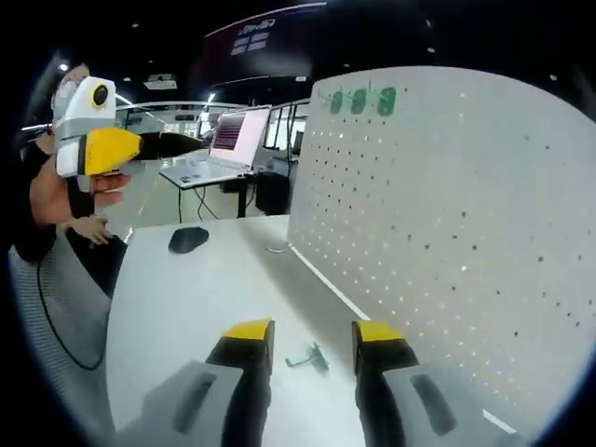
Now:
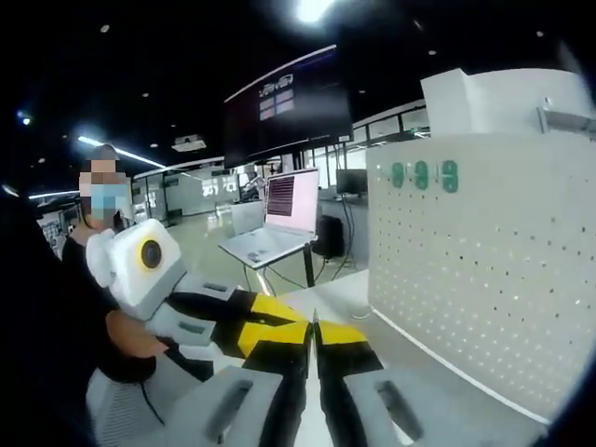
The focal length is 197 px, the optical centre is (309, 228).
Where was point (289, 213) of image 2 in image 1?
[232, 147]
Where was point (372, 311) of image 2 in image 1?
[289, 248]
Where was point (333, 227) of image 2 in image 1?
[280, 186]
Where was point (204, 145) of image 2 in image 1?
[175, 86]
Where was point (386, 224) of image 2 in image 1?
[315, 150]
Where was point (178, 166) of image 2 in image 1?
[144, 104]
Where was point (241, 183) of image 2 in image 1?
[202, 131]
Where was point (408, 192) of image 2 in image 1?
[342, 117]
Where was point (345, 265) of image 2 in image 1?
hidden
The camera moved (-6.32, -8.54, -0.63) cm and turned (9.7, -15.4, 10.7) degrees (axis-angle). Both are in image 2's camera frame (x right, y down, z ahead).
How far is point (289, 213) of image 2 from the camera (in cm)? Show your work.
Same point in image 1: (232, 147)
Lens distortion: too large to triangulate
Depth ≈ 77.4 cm
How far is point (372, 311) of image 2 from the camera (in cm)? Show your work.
Same point in image 1: (289, 248)
Lens distortion: too large to triangulate
Depth ≈ 43.7 cm
